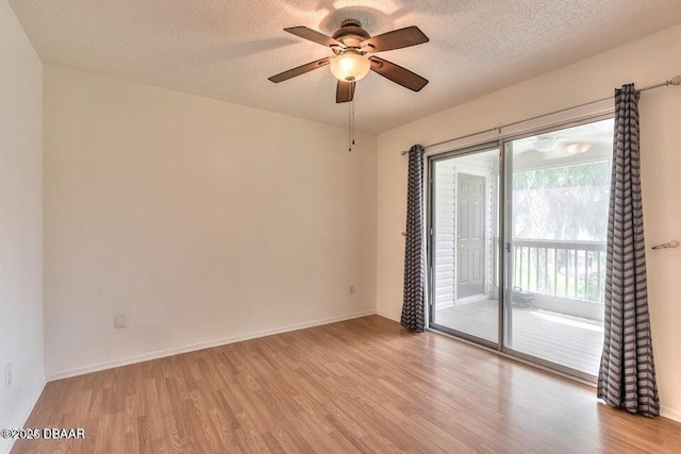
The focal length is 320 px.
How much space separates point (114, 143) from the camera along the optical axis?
277cm

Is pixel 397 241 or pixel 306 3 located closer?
pixel 306 3

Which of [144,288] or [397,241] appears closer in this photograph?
[144,288]

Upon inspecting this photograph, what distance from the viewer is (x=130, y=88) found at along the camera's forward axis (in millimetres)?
2818

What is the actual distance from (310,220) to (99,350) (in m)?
2.31

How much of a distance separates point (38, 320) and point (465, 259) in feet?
12.7

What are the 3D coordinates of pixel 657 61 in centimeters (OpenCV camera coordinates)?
(207, -109, 211)

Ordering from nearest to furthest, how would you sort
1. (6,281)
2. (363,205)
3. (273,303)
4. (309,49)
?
(6,281) < (309,49) < (273,303) < (363,205)

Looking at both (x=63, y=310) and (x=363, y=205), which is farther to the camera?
(x=363, y=205)

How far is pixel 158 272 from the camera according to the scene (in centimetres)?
296

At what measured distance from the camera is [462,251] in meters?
3.69

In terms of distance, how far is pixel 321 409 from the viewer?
7.10 feet

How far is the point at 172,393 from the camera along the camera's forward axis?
235 centimetres

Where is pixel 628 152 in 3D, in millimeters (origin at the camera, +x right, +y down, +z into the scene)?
(1891, -489, 2119)

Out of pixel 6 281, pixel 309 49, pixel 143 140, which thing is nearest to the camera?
pixel 6 281

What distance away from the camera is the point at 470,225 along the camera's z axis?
11.8 ft

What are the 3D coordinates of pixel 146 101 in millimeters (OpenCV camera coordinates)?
(-1740, -1125, 2891)

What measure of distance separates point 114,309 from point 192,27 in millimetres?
2338

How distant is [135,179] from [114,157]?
23 cm

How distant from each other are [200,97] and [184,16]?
49.7 inches

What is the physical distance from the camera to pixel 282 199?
366 centimetres

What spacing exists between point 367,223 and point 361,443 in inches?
112

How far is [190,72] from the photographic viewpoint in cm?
266
